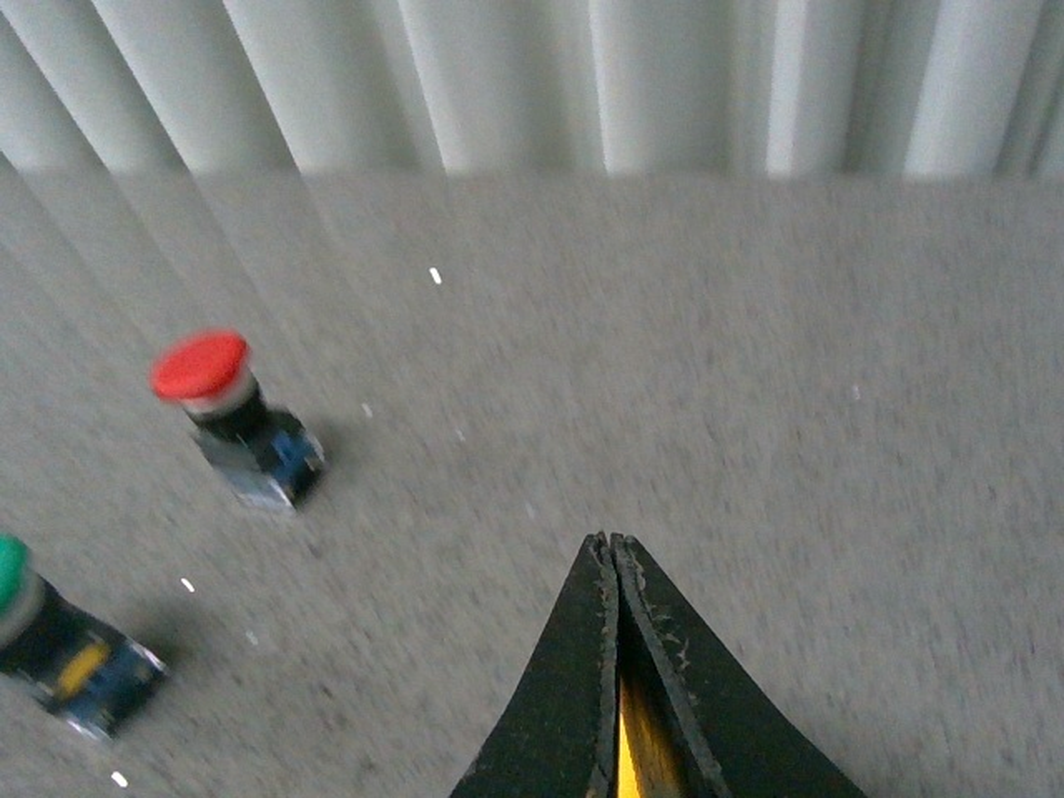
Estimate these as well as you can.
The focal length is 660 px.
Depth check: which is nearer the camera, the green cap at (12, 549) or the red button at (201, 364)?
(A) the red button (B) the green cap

(B) the green cap

